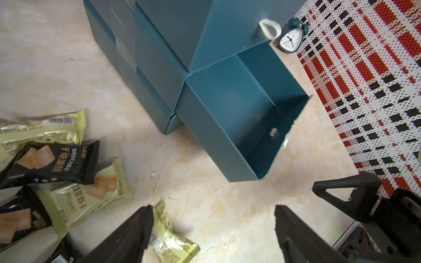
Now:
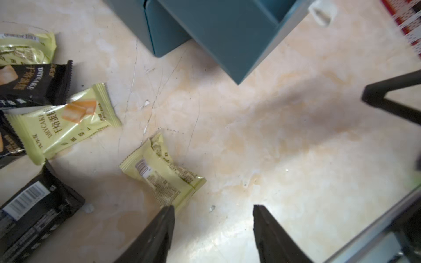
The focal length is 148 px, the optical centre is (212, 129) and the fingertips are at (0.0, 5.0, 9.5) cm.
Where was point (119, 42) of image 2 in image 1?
[135, 119]
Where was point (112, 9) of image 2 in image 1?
[132, 90]
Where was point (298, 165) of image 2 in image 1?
[263, 226]
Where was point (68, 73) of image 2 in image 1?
[95, 153]
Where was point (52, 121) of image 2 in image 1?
[77, 196]
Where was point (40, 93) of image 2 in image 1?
[74, 174]
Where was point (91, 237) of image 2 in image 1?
out of view
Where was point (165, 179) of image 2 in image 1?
[170, 249]
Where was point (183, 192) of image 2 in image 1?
[181, 259]
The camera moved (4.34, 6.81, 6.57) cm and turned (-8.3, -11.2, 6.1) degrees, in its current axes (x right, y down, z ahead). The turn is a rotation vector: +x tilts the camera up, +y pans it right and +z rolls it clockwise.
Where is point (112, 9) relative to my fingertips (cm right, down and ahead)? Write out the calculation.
In image 1: (132, 90)
Lens distortion: small
Without the rotation = (132, 90) rotated by (8.3, 11.2, -6.1) degrees = (159, 77)
Disparity in y = 77 - 9 = 68 px
Pixels from centre = 77 - 129 = -52 px
Depth = (focal length * move down - pixels from centre * move ahead) / disparity = (148 * 6.81 - (-52) * 6.57) / 68 = (1007.88 - (-341.64)) / 68 = 1349.52 / 68 = 19.8 cm
Right of the camera: about -13.4 cm
Down from the camera: about -15.1 cm
From the fingertips = (right, down, depth) - fingertips = (-13.4, -15.1, 19.8) - (0.0, 5.0, 9.5) = (-13.4, -20.1, 10.3) cm
Between the fingers? no
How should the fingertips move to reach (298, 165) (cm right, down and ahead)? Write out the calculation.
In image 1: (263, 226)
Lens distortion: small, but non-square pixels can throw off triangulation
Depth: about 20.8 cm
Right of the camera: about 12.1 cm
Down from the camera: about 4.7 cm
From the fingertips = (right, down, depth) - fingertips = (12.1, 4.7, 20.8) - (0.0, 5.0, 9.5) = (12.1, -0.3, 11.3) cm
Between the fingers? no
